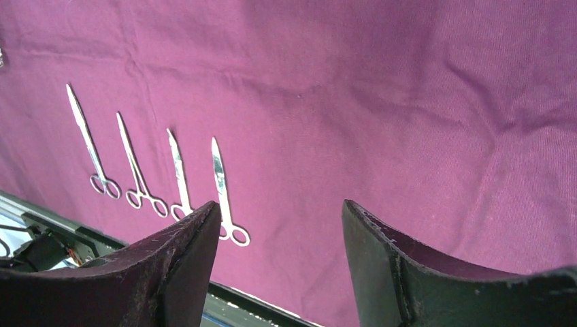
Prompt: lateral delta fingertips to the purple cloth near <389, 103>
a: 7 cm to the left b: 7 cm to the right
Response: b

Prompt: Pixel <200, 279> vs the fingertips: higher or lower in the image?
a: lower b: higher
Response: a

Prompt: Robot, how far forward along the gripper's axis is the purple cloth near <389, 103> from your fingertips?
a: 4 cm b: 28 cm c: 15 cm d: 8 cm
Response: d

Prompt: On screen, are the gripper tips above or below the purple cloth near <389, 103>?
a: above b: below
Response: b

